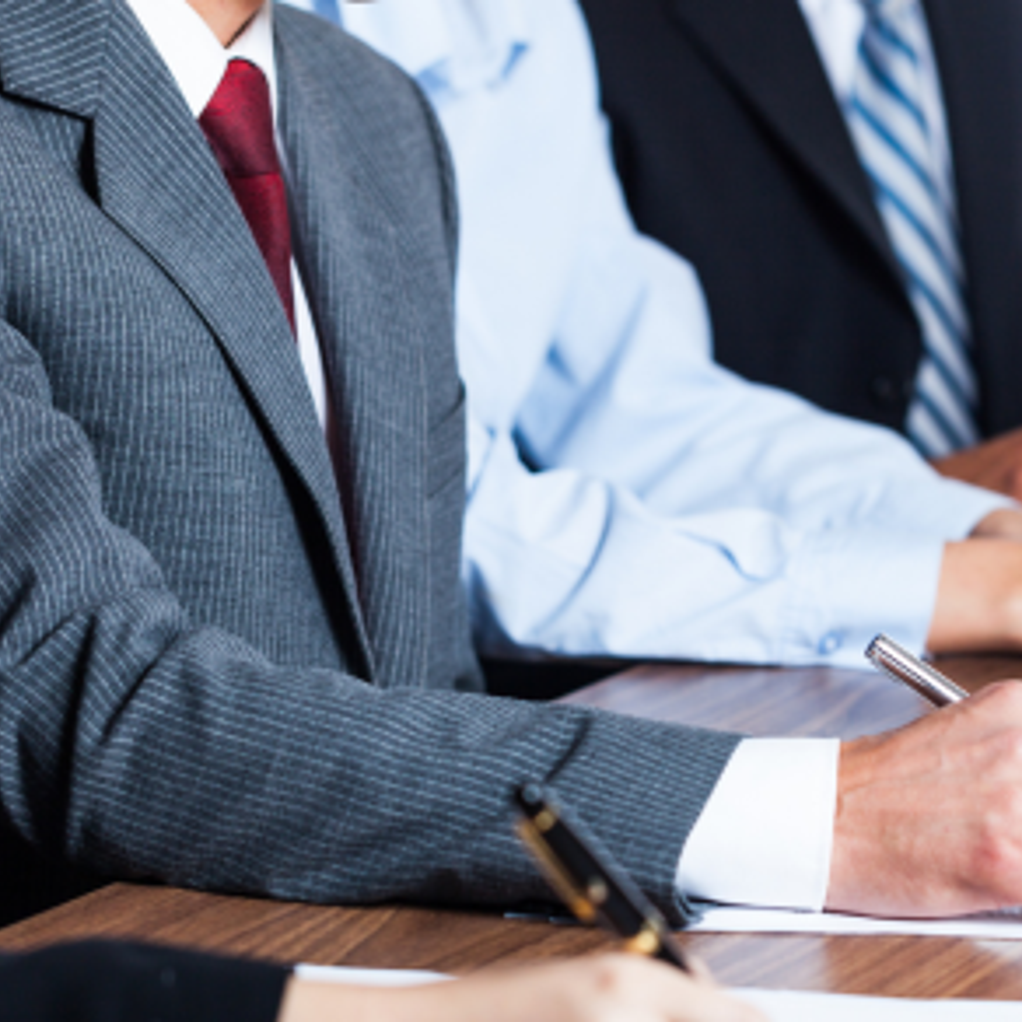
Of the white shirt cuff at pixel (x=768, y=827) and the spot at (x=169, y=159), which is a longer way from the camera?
the spot at (x=169, y=159)
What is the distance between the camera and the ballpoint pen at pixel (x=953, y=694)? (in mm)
1084 millimeters
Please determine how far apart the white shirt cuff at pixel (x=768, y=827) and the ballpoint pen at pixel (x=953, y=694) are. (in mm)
138 millimeters
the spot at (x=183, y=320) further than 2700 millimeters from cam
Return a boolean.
false
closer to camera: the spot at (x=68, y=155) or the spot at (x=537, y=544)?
the spot at (x=68, y=155)
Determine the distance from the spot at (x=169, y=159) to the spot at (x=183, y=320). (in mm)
65 millimeters
